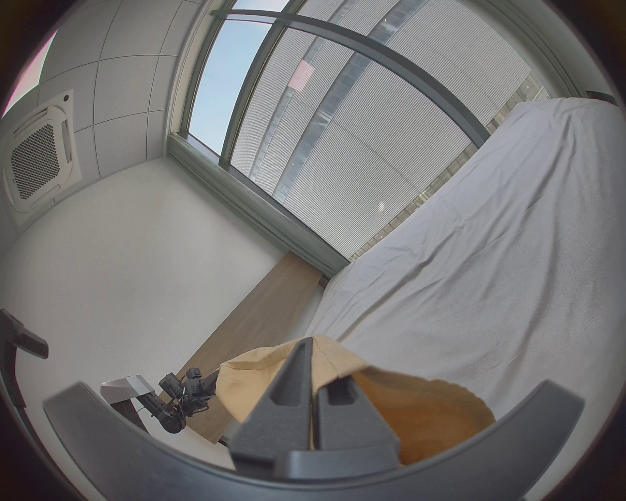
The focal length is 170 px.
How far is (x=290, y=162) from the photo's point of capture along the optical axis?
130.7cm

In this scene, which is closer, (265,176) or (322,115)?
(322,115)

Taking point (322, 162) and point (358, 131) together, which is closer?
point (358, 131)

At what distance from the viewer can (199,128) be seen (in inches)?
58.73

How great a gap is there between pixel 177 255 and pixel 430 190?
1897mm

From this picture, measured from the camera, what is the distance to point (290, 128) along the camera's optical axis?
1151 mm

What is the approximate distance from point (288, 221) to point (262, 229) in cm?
30.9

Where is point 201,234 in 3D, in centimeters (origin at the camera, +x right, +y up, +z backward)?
(-97.0, 14.4, -130.5)

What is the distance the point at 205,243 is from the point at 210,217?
311 mm

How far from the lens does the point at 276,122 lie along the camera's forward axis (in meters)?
1.162

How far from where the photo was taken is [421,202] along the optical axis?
103.7cm

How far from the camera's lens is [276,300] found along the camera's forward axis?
1236 millimetres

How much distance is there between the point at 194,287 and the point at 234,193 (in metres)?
0.903

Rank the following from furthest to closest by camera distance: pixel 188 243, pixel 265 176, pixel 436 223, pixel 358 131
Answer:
pixel 265 176
pixel 188 243
pixel 358 131
pixel 436 223

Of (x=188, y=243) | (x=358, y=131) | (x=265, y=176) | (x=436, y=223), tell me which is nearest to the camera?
(x=436, y=223)

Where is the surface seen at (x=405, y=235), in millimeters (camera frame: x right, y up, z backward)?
(509, 84, -858)

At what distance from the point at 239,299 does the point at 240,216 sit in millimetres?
865

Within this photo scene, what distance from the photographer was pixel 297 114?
1070mm

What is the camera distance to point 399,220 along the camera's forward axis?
1.172 metres

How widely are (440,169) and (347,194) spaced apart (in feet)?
2.267

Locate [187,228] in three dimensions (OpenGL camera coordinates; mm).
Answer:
(-1089, 190, -1264)

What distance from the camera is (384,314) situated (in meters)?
0.566

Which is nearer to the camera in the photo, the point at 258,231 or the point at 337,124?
the point at 337,124
